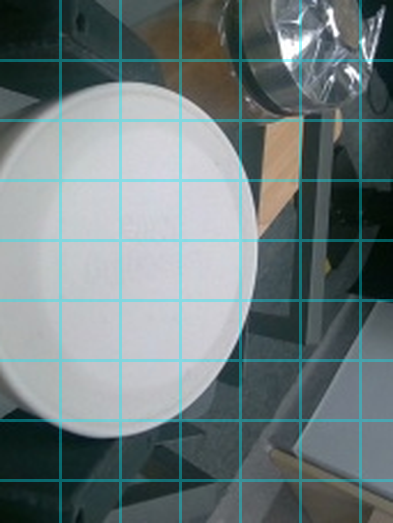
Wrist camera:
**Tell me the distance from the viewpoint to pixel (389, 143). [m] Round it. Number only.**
2.0

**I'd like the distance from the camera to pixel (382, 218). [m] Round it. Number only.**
1.7

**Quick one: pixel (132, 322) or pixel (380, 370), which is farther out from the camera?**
pixel (380, 370)

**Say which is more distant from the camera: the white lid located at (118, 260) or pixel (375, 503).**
pixel (375, 503)

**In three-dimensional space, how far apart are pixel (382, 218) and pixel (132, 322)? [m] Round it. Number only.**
1.8

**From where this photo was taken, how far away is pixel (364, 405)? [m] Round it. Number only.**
1.7

